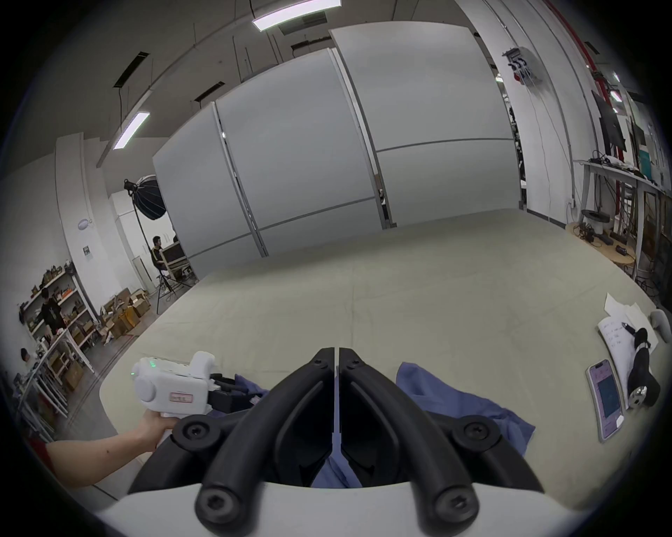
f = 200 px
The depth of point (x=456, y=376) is 0.25 metres.
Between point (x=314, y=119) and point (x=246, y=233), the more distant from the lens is point (x=246, y=233).
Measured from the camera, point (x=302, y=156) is 1.23 metres away.
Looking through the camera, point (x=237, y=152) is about 1.24 metres away.
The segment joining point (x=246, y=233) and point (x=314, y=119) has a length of 1.02 metres.
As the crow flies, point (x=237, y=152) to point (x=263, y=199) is 0.44 metres.
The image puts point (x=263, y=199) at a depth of 1.40 metres.
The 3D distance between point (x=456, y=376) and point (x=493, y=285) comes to 0.27 metres.
